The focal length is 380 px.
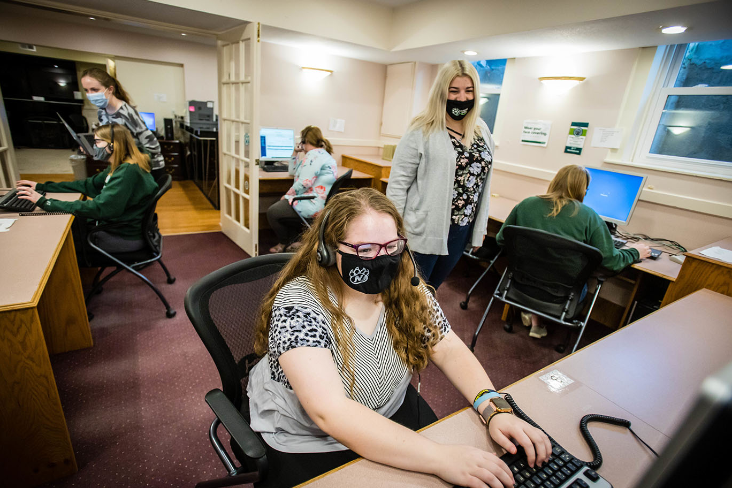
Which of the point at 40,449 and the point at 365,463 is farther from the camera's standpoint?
the point at 40,449

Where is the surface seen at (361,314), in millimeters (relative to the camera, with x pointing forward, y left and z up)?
(1031, 13, -194)

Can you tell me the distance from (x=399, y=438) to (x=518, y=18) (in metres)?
2.75

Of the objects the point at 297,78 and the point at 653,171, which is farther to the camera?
the point at 297,78

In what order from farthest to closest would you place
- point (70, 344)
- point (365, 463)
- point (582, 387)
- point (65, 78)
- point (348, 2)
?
point (65, 78), point (348, 2), point (70, 344), point (582, 387), point (365, 463)

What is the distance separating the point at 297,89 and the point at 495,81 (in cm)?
212

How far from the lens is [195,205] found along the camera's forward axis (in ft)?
16.1

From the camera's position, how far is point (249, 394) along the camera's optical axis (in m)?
1.09

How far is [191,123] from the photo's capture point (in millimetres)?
5811

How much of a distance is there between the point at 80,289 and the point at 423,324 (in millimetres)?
1912

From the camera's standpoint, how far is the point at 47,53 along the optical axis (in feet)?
22.7

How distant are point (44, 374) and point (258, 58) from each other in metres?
2.58

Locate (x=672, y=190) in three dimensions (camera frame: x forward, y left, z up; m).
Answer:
(2.60, -2.07, 0.36)

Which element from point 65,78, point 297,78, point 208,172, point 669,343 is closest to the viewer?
point 669,343

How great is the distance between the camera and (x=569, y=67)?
303cm

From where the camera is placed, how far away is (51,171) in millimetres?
6288

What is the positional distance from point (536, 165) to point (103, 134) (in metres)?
3.27

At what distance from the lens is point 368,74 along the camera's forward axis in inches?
182

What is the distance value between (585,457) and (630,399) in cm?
30

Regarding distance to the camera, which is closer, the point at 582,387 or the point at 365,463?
the point at 365,463

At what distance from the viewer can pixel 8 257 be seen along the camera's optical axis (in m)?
1.39

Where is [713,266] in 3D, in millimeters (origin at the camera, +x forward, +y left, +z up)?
(1774, -1596, -103)

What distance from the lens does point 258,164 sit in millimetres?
3174
